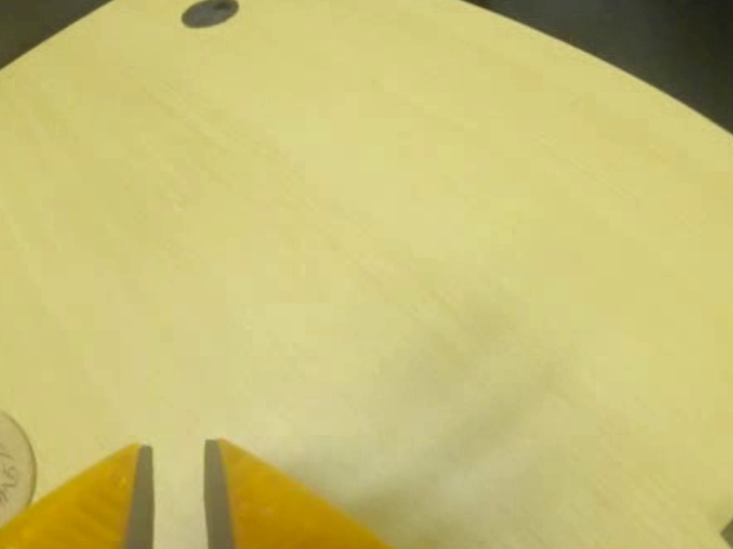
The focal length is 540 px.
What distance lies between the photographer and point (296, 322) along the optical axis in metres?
0.274

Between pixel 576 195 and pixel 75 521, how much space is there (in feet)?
0.979

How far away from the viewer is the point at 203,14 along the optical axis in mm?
440

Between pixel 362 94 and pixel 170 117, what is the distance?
0.146 m

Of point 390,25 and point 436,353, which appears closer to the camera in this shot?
point 436,353

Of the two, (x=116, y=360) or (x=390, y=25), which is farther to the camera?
(x=390, y=25)

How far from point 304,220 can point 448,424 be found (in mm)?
152

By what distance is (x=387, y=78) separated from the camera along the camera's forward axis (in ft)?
1.189

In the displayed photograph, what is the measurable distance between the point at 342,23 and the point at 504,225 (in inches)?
9.89

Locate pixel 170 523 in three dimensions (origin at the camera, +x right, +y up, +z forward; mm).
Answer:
(-82, -140, 219)

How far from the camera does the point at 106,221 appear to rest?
315mm

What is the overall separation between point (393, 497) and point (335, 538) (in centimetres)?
13.6

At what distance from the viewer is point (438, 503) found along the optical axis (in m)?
0.224

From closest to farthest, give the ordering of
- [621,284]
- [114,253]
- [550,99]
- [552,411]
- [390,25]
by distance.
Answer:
1. [552,411]
2. [621,284]
3. [114,253]
4. [550,99]
5. [390,25]

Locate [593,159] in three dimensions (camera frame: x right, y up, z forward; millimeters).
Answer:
(149, 74, 308)

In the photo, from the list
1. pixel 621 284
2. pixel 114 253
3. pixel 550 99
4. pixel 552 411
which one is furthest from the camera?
pixel 550 99

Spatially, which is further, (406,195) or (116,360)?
(406,195)

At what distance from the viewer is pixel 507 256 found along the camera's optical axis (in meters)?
0.282

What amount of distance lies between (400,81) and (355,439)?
0.269 meters

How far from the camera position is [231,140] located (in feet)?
1.128

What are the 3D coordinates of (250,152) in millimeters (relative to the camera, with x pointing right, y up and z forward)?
(-75, 92, 336)

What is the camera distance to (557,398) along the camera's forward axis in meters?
0.242

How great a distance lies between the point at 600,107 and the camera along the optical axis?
0.330 metres
